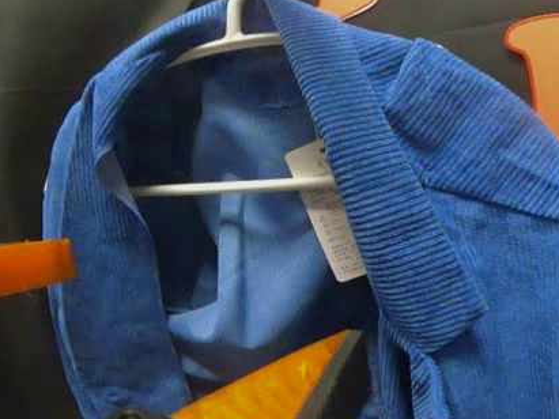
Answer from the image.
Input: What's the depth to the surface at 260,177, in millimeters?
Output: 302 mm.
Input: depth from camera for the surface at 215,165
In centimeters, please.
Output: 32.3 cm.
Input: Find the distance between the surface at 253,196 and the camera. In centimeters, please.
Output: 31.5 cm.
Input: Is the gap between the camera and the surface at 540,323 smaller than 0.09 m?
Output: No.
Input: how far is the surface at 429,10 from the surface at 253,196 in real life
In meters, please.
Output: 0.630 m.
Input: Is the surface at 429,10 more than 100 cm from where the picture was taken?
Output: No.
